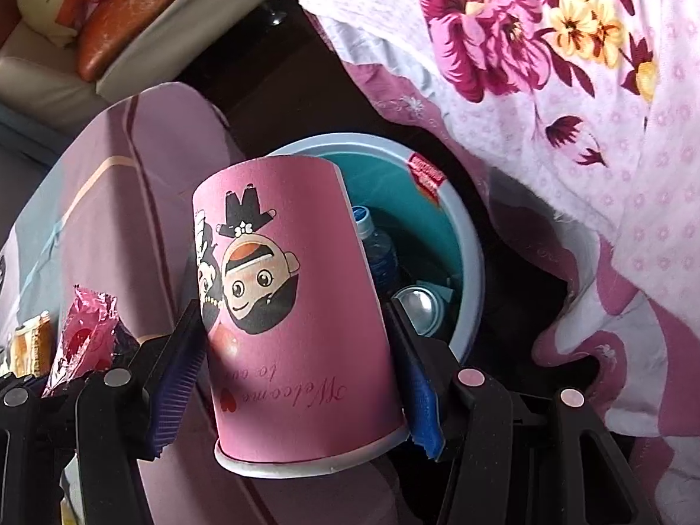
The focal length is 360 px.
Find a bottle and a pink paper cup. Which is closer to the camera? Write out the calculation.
Bottle: pixel (378, 244), depth ≈ 35.9 cm
Pink paper cup: pixel (306, 399), depth ≈ 7.9 cm
Comparison: 7.9 < 35.9
Closer to the camera: pink paper cup
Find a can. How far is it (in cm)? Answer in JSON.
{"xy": [424, 306], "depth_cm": 30.2}
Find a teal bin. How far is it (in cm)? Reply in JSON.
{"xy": [365, 173], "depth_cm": 29.9}
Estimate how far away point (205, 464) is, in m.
0.19
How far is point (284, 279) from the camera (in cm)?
9.0
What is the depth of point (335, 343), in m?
0.09
